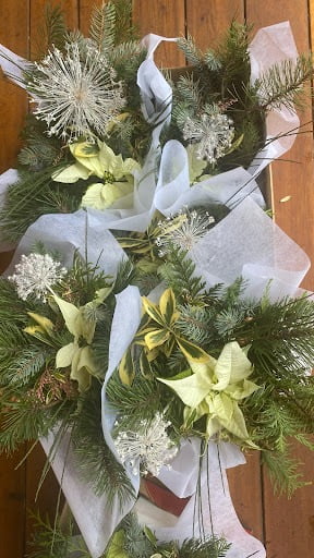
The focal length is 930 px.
Q1. would the spiky white flower head at (76, 92) be more than 1 ft across
(yes/no)
A1. No.

Q2. The white poinsettia flower at (217, 390): how wide? [feet] Number only.
A2. 0.5

Q3. Give me the depth of the poinsettia petal at (189, 389). [feet] Number only.
A3. 4.7

